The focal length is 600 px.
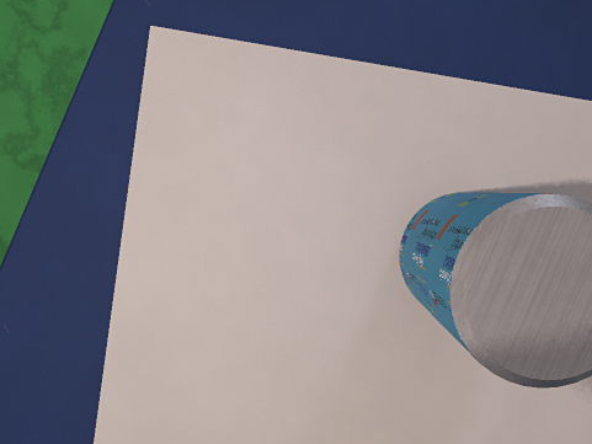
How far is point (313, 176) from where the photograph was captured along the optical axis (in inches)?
12.34

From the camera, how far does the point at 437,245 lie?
22.9 centimetres

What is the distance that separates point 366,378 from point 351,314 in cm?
3.6

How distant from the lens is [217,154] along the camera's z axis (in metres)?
0.314

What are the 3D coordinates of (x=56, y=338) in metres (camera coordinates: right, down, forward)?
(-0.125, 0.061, 0.321)

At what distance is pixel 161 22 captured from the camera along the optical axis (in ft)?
1.022

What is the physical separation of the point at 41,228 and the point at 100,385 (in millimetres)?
88

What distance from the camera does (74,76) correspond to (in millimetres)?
936

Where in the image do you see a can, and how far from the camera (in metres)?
(526, 282), 0.192 metres

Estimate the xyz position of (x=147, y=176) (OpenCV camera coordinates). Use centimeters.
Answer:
(-7.6, -2.3, 31.5)

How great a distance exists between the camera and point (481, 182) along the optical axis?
0.312 metres

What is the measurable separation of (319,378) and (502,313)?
0.148 m

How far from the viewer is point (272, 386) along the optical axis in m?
0.320

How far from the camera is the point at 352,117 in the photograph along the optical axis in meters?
0.311
